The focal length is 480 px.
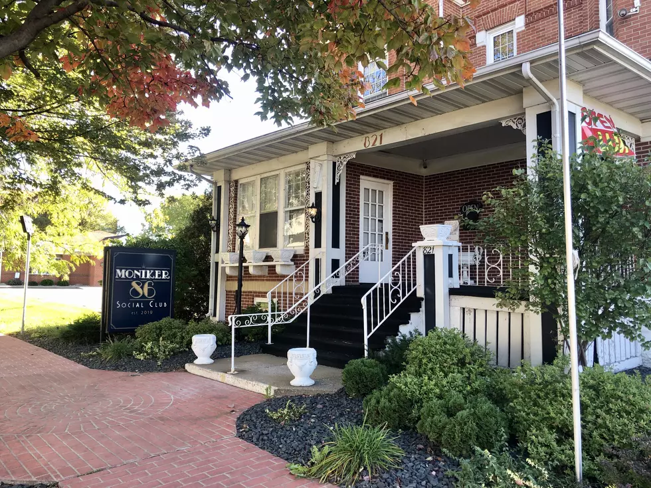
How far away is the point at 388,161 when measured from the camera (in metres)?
9.94

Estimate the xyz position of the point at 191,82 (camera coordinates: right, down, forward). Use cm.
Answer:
(-158, -191, 569)

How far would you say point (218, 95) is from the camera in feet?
18.9

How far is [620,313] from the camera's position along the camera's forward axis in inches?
161

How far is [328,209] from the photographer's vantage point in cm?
895

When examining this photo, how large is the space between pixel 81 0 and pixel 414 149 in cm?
680

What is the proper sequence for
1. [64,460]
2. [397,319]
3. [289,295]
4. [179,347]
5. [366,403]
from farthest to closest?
[289,295] > [179,347] > [397,319] > [366,403] > [64,460]

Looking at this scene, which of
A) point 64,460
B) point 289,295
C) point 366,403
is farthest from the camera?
point 289,295

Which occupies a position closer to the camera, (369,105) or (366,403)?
(366,403)

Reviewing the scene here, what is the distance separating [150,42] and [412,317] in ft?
15.2

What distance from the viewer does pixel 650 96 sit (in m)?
6.25

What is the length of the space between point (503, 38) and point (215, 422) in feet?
35.4

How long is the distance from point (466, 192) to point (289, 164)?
3668 millimetres

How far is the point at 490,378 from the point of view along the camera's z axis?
4.56 metres

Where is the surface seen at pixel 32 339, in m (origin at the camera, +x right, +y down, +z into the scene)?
(-6.68, 2.18, 10.96)

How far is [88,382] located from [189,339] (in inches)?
82.2

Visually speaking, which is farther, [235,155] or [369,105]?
[235,155]

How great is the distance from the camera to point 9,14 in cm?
419

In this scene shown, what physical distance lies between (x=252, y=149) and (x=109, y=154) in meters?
2.83

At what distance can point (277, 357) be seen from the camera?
787cm

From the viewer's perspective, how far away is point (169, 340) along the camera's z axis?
848 cm

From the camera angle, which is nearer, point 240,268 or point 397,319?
point 397,319

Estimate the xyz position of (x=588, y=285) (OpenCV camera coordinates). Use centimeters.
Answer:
(220, 34, 402)
